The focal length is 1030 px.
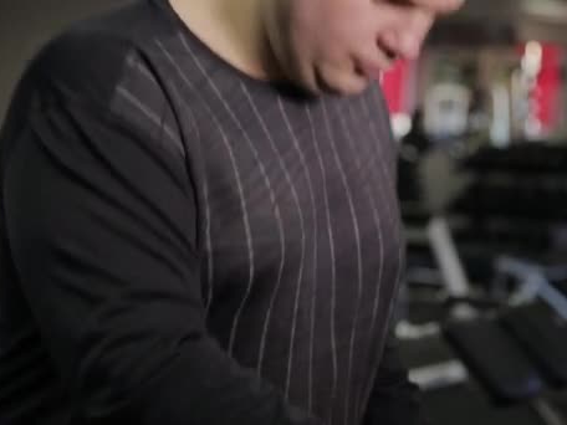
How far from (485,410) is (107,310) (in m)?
3.16

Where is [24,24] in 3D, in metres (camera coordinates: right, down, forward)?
(-0.52, -0.38, 2.06)

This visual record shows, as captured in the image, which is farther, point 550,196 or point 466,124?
point 466,124

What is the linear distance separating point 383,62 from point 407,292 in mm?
4925

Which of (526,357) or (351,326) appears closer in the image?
(351,326)

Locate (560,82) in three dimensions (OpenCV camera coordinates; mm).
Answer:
(2572, -1208, 9524)

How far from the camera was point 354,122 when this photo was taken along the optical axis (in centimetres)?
81

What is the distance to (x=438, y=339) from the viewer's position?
176 inches

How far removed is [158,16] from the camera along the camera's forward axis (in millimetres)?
657

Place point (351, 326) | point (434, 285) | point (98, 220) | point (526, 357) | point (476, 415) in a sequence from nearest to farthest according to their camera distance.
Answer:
point (98, 220), point (351, 326), point (526, 357), point (476, 415), point (434, 285)

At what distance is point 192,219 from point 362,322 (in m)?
0.20

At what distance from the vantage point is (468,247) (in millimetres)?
5638

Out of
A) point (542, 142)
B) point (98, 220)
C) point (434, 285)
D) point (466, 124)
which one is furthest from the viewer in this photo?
point (466, 124)

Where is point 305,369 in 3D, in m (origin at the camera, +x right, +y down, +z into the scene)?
(0.02, 0.11, 0.72)

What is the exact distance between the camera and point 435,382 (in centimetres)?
378

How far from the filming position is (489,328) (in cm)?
226

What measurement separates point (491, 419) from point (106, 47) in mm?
3060

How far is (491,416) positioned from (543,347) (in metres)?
1.24

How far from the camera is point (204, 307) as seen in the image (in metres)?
0.64

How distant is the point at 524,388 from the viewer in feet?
7.03

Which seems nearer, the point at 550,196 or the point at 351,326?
the point at 351,326

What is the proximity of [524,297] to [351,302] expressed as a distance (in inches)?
147

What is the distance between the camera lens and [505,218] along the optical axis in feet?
21.0
